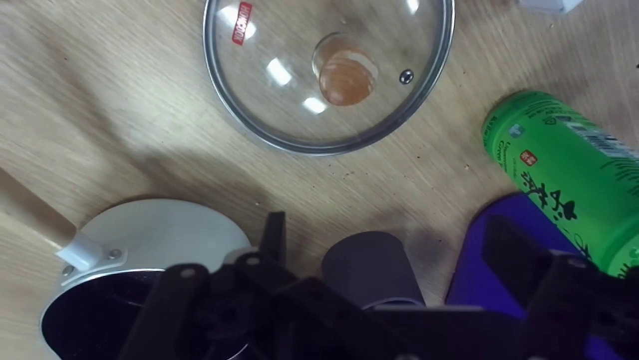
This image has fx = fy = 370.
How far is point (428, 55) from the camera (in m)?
0.271
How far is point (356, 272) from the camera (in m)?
0.354
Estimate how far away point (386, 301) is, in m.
0.326
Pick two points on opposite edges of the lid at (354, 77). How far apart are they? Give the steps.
Actual span ≈ 16.5 cm
Endpoints: (211, 77), (437, 77)
Span in pixels = 437 - 211 = 226 px
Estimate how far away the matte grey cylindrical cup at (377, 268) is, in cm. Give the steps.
Actual span ≈ 9.2 cm
Endpoints: (322, 272), (411, 267)
Span in pixels = sqrt((411 - 322)^2 + (272 - 267)^2) = 89 px
Distance = focal length * actual span / span in pixels = 370 * 9.2 / 89 = 38.2 cm
